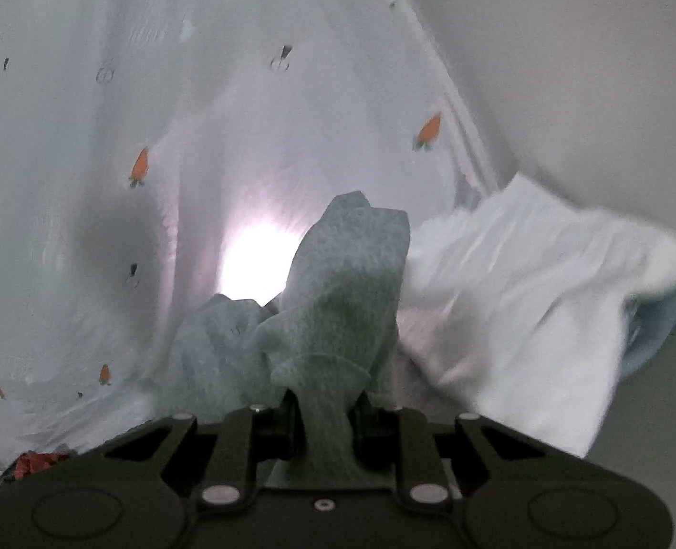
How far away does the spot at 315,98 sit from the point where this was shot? 49.8 cm
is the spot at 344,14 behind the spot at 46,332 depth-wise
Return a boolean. False
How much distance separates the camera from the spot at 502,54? 41.3 cm
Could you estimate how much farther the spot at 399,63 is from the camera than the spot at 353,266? 33.4 cm
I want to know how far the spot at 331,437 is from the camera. 9.9 cm
